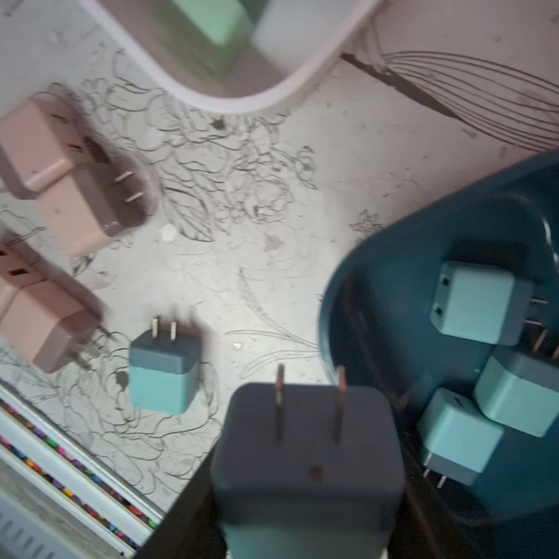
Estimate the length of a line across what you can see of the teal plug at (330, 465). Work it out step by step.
Actual span: about 4.1 cm
Edge pixels: (211, 465), (403, 465)
Span in pixels = 403 - 211 = 192 px
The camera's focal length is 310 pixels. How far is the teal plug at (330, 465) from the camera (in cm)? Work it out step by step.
Distance = focal length * actual span / span in pixels = 310 * 4.1 / 192 = 6.6 cm
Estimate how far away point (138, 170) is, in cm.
20.7
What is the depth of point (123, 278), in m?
0.223
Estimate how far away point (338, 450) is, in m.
0.069
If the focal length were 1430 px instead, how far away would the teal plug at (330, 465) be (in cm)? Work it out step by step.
Distance = focal length * actual span / span in pixels = 1430 * 4.1 / 192 = 30.5 cm
